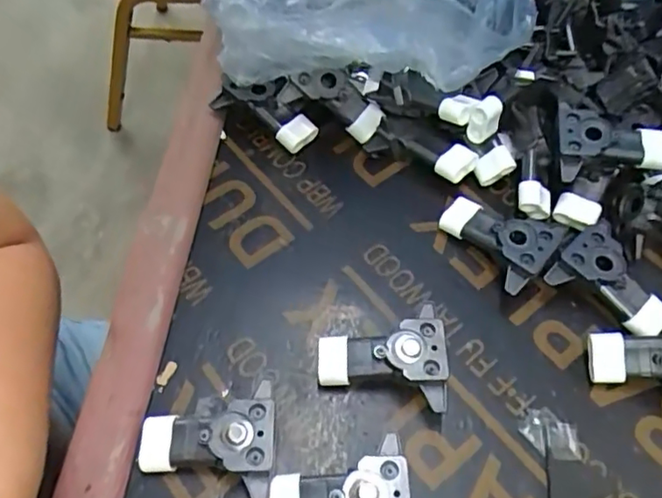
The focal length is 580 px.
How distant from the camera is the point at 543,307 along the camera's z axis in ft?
1.105

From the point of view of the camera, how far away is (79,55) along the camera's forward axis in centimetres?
159.2

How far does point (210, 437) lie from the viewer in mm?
272

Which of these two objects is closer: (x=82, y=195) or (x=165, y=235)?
(x=165, y=235)

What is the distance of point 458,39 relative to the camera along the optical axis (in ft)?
1.078

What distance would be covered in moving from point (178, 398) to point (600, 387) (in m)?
0.223

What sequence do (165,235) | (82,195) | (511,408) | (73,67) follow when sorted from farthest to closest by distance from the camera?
(73,67)
(82,195)
(165,235)
(511,408)

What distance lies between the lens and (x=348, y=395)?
0.311m

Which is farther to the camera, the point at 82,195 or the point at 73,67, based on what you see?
the point at 73,67

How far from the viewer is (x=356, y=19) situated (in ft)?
1.020

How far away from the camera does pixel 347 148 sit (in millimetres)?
394

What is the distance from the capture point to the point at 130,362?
0.998 ft

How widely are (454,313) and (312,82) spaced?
16.7cm

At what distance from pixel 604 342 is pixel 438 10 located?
195mm

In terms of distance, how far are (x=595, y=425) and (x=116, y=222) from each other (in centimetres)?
117.6

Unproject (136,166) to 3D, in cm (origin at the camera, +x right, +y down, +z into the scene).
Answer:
(-45.2, -19.2, 135.1)

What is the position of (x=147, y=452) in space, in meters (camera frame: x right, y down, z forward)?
(-0.088, 0.097, 0.278)

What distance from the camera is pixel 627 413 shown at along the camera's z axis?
0.305 m

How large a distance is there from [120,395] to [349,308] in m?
0.130

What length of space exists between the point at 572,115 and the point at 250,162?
0.674 ft

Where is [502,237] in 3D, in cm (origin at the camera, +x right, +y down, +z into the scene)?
(9.8, -0.7, 33.3)

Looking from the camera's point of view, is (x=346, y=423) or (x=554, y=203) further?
(x=554, y=203)

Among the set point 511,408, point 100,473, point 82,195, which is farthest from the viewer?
point 82,195
